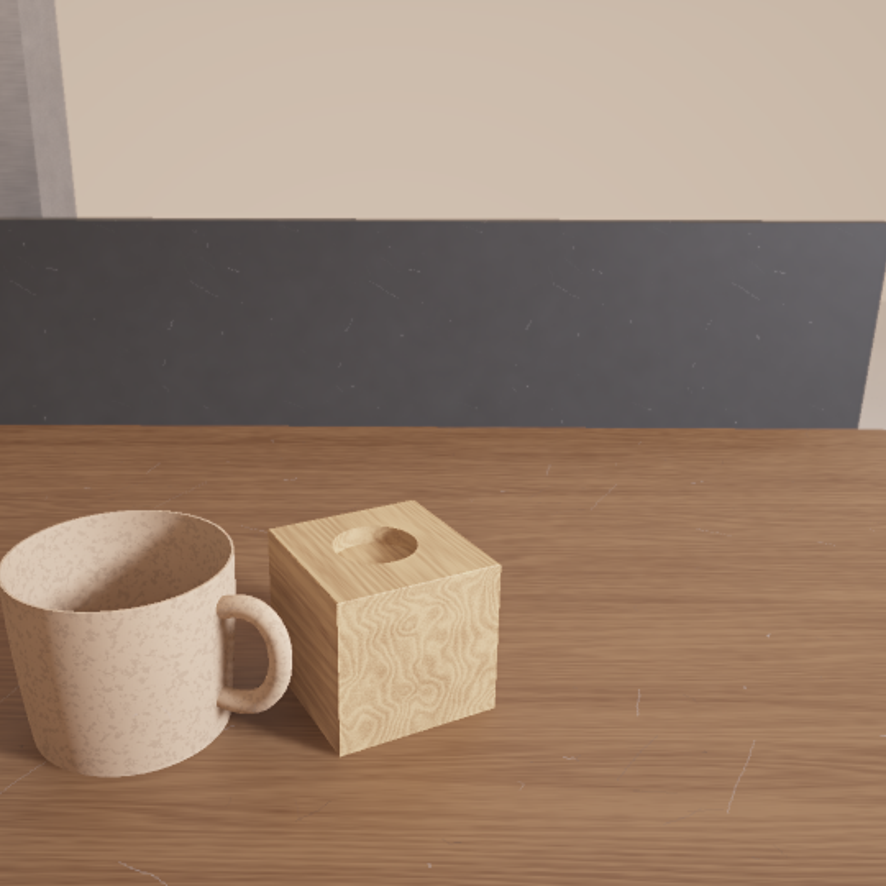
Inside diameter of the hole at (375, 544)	3.9 centimetres
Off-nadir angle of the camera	70°
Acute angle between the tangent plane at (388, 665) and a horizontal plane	90°
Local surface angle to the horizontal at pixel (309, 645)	90°
